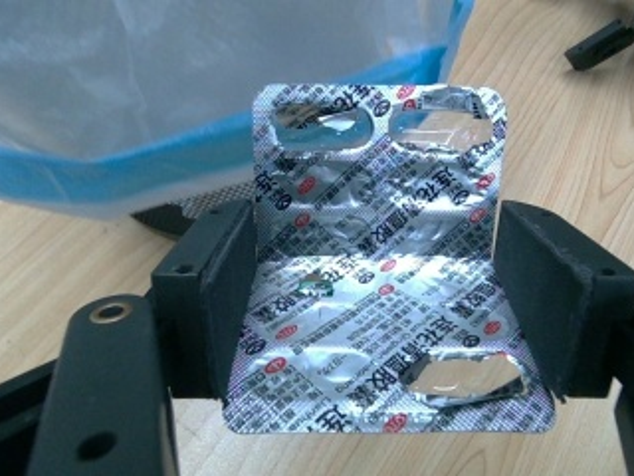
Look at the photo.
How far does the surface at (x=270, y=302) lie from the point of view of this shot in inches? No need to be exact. roughly 3 in
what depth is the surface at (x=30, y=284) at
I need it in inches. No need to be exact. roughly 11 in
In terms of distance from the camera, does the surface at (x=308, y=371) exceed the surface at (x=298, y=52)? no
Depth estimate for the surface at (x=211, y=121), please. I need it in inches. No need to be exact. roughly 5 in
